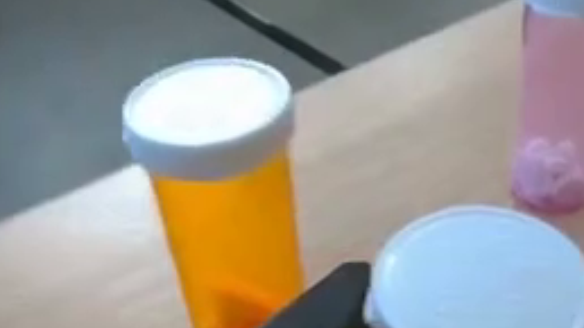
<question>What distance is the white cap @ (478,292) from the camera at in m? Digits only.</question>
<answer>0.081</answer>
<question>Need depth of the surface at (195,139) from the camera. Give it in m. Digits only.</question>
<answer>0.116</answer>
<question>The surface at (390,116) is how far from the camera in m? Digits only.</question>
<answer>0.223</answer>
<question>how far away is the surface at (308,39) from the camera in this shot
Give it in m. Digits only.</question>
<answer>2.436</answer>
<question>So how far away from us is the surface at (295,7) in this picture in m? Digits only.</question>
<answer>2.639</answer>
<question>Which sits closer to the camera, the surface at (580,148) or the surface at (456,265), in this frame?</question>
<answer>surface at (456,265)</answer>
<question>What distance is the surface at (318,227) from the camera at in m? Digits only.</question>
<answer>0.184</answer>
